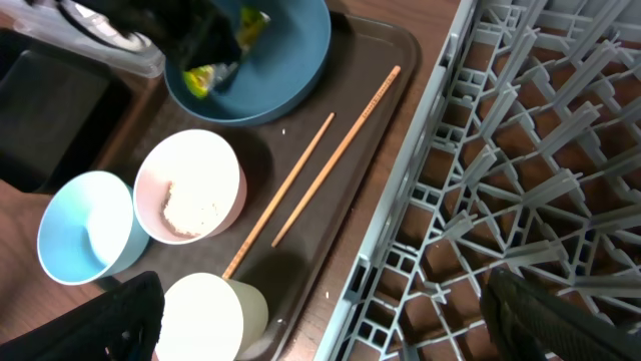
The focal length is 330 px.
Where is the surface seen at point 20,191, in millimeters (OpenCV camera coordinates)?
(-363, 15, 393)

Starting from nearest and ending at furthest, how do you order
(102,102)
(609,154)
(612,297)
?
(612,297) < (609,154) < (102,102)

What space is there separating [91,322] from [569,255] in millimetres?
331

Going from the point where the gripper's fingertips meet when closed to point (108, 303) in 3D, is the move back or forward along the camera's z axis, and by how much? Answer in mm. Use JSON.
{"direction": "back", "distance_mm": 23}

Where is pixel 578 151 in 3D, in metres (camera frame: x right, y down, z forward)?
(0.243, -0.025, 0.300)

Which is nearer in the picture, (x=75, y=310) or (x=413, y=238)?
(x=75, y=310)

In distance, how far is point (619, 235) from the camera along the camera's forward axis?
0.264 meters

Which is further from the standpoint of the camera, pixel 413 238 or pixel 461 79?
pixel 461 79

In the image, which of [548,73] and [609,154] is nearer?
[609,154]

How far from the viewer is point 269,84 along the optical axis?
0.396m

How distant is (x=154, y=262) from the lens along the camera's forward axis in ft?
1.179

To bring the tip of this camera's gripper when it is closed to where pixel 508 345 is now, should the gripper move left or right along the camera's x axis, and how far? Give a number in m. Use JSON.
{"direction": "right", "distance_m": 0.050}

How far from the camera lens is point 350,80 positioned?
376 millimetres

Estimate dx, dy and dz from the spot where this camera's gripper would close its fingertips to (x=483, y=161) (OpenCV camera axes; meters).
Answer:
(0.125, -0.048, 0.148)

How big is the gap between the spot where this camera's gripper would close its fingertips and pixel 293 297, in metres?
0.235

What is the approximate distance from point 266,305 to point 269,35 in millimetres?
325

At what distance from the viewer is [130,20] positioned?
0.877 ft

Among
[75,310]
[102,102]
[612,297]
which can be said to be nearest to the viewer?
[75,310]

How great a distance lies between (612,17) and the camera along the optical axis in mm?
286

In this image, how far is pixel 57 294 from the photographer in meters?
0.375

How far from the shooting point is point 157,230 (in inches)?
12.87

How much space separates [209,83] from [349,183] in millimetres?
203

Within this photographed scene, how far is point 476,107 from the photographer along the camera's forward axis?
323mm

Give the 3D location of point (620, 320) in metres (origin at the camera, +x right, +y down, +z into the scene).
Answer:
(0.237, 0.110, 0.252)

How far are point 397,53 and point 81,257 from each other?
42.8 cm

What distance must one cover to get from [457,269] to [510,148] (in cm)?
12.8

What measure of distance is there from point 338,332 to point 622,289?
8.32 inches
